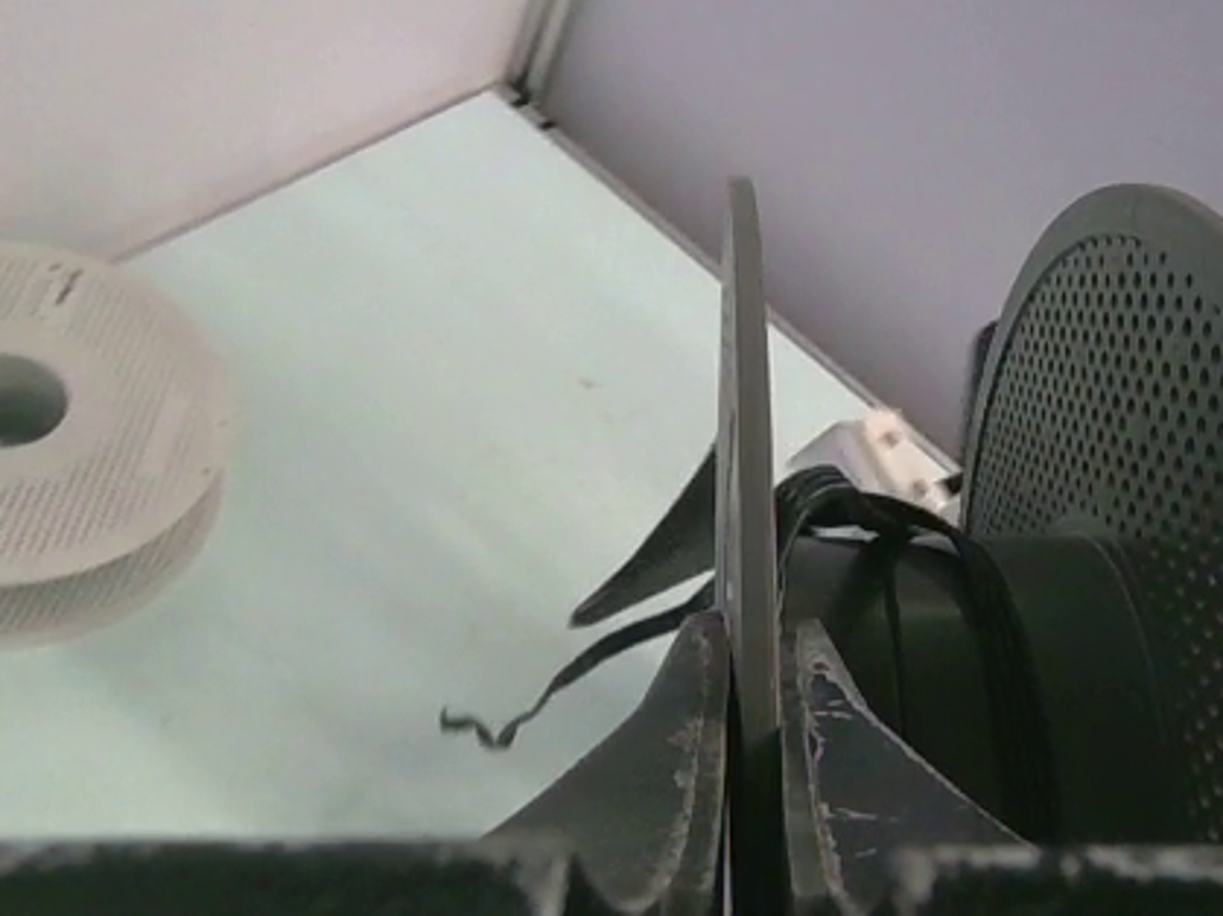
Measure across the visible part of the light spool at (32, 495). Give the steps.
True size ≈ 20.5 cm
Edge pixels: (32, 246), (32, 643)
Size in pixels = 643 - 246 = 397 px
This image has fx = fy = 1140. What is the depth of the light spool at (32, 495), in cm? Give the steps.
Depth = focal length · true size / size in pixels = 1140 · 20.5 / 397 = 58.9 cm
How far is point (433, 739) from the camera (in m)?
0.605
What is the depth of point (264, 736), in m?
0.567
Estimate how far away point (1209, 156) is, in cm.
74.1
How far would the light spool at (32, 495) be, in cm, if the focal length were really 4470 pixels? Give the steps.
Depth = focal length · true size / size in pixels = 4470 · 20.5 / 397 = 230.8 cm
